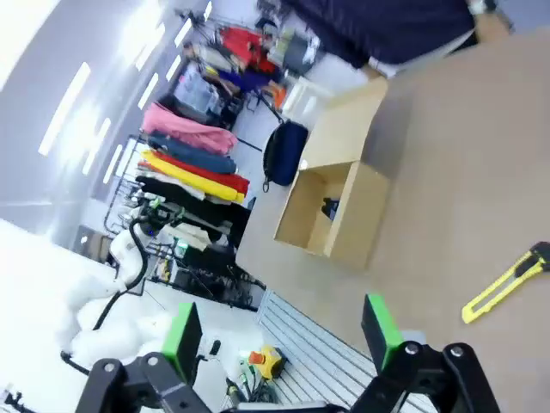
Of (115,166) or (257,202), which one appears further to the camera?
(115,166)

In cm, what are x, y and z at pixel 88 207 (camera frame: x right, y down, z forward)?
(-409.3, -11.0, 599.5)

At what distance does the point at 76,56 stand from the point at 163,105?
5.007 feet

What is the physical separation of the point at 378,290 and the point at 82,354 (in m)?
0.745

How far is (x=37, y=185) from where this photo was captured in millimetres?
2830

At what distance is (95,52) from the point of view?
292.6 centimetres

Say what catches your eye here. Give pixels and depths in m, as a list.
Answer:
- knife [502,290]: 0.299 m
- box [356,215]: 0.535 m

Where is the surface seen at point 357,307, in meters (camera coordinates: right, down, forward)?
(0.147, 0.170, 0.529)

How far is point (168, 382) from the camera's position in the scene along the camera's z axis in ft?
0.270

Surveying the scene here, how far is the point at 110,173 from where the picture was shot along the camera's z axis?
20.686 feet

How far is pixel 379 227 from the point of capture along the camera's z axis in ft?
1.819

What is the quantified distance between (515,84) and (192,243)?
206.2cm

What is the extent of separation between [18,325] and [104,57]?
3.508 m

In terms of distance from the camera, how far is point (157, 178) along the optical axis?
1.995 m

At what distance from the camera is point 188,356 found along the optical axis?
113mm

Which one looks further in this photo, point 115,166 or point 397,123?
point 115,166

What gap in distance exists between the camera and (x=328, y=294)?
617mm

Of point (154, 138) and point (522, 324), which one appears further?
point (154, 138)
